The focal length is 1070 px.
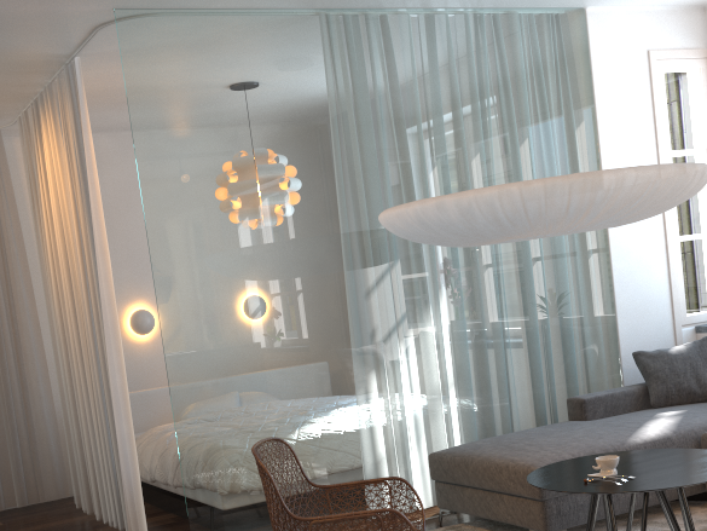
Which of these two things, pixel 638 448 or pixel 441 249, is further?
pixel 441 249

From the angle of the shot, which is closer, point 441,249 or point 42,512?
point 441,249

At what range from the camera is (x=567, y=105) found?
6510 millimetres

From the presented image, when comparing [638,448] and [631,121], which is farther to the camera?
[631,121]

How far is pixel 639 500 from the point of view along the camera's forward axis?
5.08 m

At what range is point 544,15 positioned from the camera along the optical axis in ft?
21.2

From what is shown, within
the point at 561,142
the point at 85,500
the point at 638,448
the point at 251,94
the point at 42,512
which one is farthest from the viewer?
the point at 42,512

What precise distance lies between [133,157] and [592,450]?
16.2ft

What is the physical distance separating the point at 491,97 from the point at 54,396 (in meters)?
4.14

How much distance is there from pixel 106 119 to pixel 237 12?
2759 millimetres

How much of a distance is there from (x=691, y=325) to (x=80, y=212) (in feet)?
12.6

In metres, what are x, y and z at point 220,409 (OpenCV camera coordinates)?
(-0.67, 0.72, 5.35)

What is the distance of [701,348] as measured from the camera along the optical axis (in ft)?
20.3

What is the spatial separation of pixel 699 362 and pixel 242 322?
2.63 m

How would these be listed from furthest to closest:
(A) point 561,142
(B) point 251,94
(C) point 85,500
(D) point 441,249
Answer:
(C) point 85,500
(A) point 561,142
(D) point 441,249
(B) point 251,94

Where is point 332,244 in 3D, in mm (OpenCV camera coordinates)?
(-109, -104, 5717)

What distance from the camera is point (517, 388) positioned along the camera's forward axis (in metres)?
6.20

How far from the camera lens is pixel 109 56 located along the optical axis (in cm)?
618

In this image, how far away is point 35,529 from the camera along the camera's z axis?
275 inches

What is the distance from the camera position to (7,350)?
773cm

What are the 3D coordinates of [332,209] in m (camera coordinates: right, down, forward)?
(-0.11, -0.29, 5.73)

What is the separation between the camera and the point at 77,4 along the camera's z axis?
16.8 feet

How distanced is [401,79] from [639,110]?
168 cm
